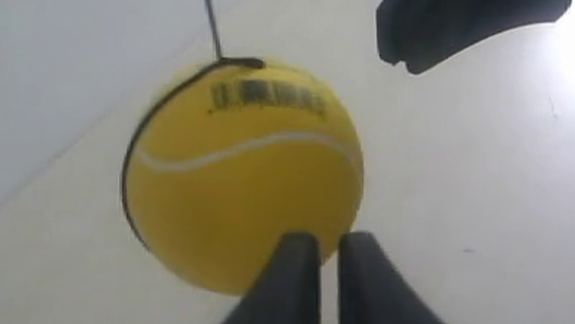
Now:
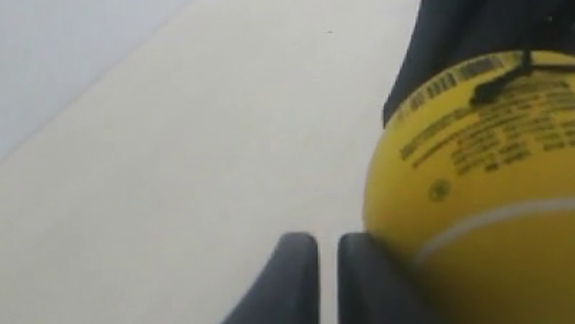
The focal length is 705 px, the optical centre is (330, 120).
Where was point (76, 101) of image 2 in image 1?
[68, 149]
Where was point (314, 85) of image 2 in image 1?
hidden
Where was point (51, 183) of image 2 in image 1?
[41, 231]
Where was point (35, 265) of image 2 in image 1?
[23, 312]
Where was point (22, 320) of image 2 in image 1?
out of view
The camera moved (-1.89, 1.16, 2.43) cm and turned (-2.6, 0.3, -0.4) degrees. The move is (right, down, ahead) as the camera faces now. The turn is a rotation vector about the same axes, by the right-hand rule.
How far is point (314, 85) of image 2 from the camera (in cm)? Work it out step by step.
In image 1: hidden, so can't triangulate
Depth by eye: about 55.4 cm
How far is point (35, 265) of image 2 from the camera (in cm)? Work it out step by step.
In image 1: (23, 312)
Lens distortion: small
With the camera's turn undone = (23, 312) rotated by (2.6, -0.3, 0.4) degrees = (21, 276)
Disparity in x = 21 - 35 = -14 px
Pixels from centre = 21 - 330 = -309 px
Depth = (focal length * move right - pixels from centre * move ahead) / disparity = (705 * (-1.89) - (-309) * 2.43) / (-14) = (-1332.45 - (-750.87)) / (-14) = -581.58 / (-14) = 41.5 cm
